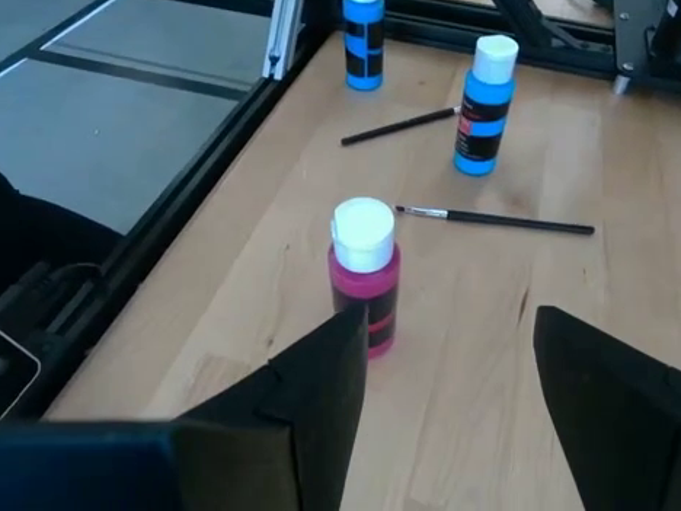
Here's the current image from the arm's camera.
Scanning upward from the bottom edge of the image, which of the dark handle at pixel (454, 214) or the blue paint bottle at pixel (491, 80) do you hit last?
the blue paint bottle
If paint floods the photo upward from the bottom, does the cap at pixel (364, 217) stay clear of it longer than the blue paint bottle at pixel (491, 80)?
no
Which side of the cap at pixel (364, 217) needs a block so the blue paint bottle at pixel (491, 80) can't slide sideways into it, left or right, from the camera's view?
right
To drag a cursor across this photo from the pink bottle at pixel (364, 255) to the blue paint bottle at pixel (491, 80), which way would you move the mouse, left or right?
right
